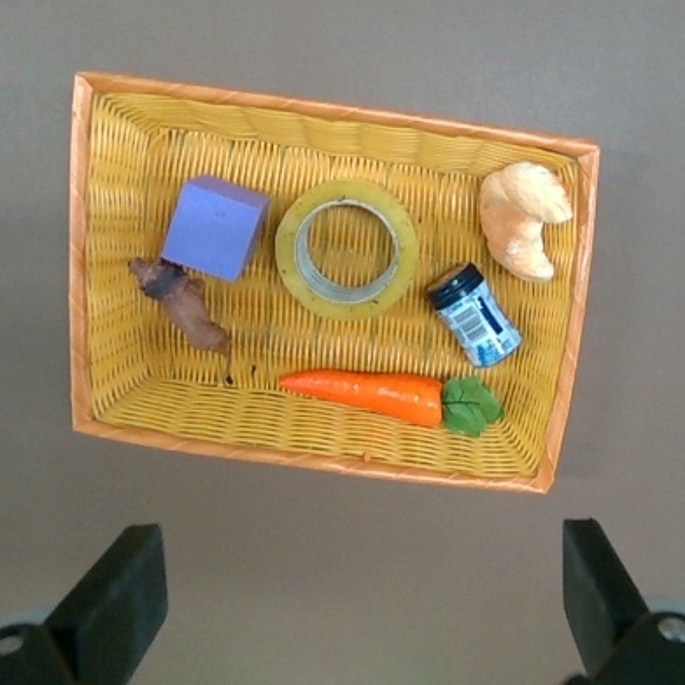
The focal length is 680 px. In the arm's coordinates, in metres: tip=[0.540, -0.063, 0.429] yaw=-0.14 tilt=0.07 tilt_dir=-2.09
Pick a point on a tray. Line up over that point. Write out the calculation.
Tray: pixel (338, 123)
Spot straight below the gripper: (403, 274)
Offset right in the picture ≈ -0.046 m
Offset up in the picture ≈ 0.117 m
Picture right, in the arm's axes = (cos(yaw), sin(yaw)) = (cos(-0.14), sin(-0.14)) = (0.990, -0.140)
Picture up, in the arm's axes = (-sin(yaw), cos(yaw)) = (0.140, 0.990)
Move = offset right * picture right + offset up * picture up = -0.046 * (0.990, -0.140) + 0.117 * (0.140, 0.990) = (-0.029, 0.122) m
New position = tip + move = (0.540, -0.063) + (-0.029, 0.122) = (0.511, 0.059) m
Length of the move = sqrt((-0.029)^2 + 0.122^2) = 0.125 m
Lined up already (within 0.02 m)? 0.125 >= 0.02, so no
